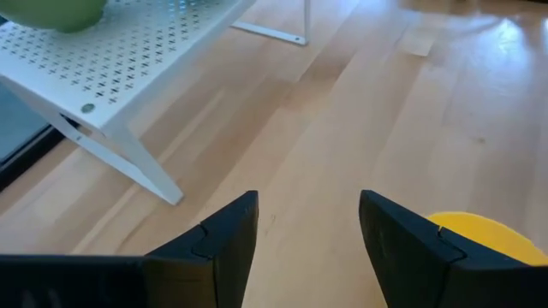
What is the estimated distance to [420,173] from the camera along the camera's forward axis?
0.293 meters

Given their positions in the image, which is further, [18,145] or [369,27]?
[369,27]

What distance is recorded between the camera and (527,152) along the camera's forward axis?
11.67 inches

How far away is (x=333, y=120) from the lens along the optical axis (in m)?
0.343

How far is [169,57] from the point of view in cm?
22.1

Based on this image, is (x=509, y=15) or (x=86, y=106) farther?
(x=509, y=15)

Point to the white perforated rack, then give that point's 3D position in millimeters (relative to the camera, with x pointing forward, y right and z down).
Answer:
(128, 59), at (226, -121, -80)

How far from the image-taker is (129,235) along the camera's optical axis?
27.9 cm

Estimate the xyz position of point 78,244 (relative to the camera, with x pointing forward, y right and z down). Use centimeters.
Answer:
(27.7, -20.0, 8.8)

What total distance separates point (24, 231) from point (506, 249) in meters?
0.445

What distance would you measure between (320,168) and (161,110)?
0.763 feet

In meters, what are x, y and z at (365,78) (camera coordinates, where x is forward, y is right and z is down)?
(0.380, 0.122, -0.109)

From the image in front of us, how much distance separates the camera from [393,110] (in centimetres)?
34.3

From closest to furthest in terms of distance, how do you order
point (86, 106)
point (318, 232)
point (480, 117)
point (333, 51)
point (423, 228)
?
point (423, 228)
point (86, 106)
point (318, 232)
point (480, 117)
point (333, 51)

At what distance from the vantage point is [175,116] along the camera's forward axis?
1.216 feet

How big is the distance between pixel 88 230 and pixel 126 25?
0.686 ft

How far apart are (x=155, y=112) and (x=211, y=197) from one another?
0.165 m

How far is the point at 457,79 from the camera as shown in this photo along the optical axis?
0.364 meters
